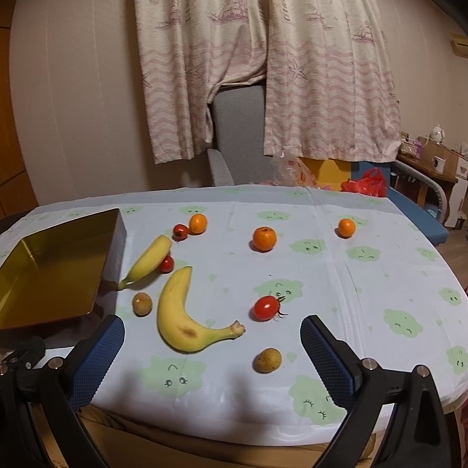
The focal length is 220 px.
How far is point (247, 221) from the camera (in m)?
0.442
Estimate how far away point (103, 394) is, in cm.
18.1
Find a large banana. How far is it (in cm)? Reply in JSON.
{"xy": [155, 254], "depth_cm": 29.3}
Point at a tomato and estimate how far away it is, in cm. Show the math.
Pixel: (267, 306)
Opposite edges: (256, 317), (276, 297)
Size in pixels = sqrt((276 - 256)**2 + (317 - 297)**2) = 28 px
Real size ~ 3.2 cm
Depth = focal length * real size / size in pixels = 220 * 3.2 / 28 = 25.1 cm
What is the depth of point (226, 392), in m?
0.183
